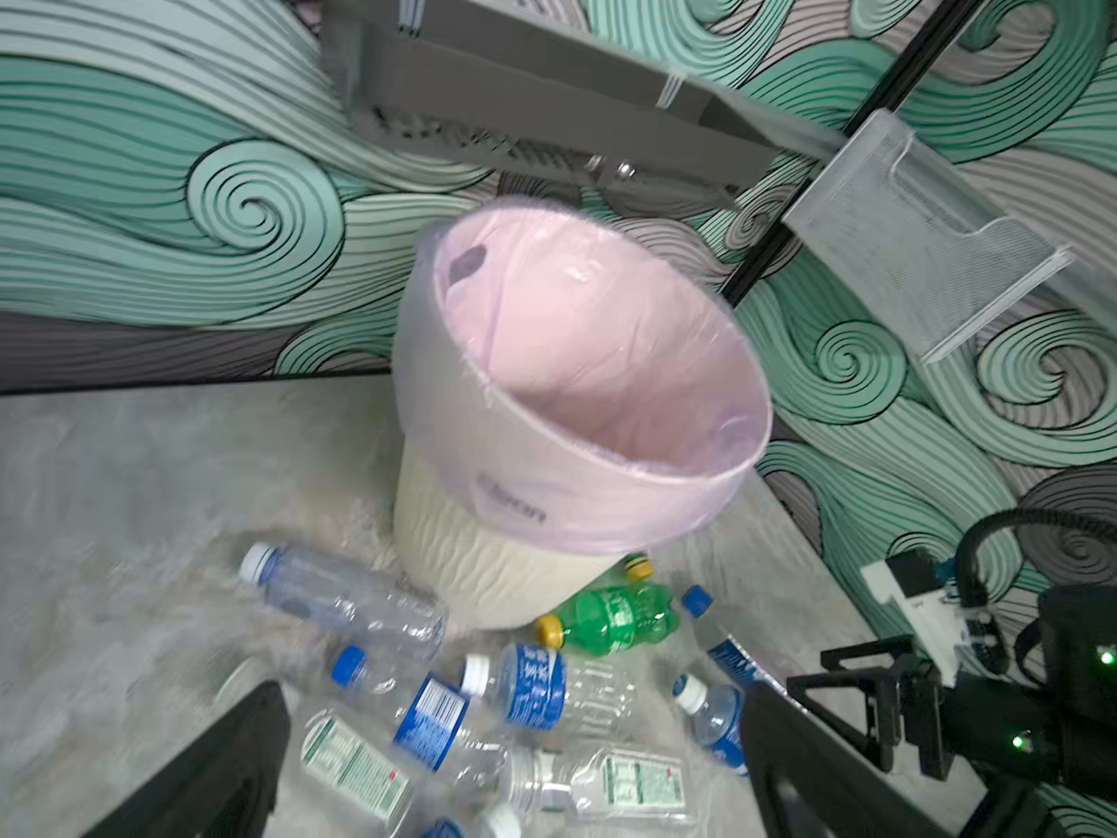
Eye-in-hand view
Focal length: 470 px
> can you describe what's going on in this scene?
a bunch of plastic bottles are lying on a grey surface around a pale bin with a thin liner in it. behind it are walls covered in a swirly teal and grey pattern, with a mesh holder on one side. a black robotic gripper is visible at the right.
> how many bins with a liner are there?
just one
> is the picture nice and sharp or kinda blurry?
a bit soft and blurry
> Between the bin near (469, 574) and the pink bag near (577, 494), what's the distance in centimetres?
16.0 cm.
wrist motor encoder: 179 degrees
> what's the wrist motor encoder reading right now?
the wrist motor encoder reads 179 degrees.
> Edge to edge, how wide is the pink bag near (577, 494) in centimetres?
23.3 cm.
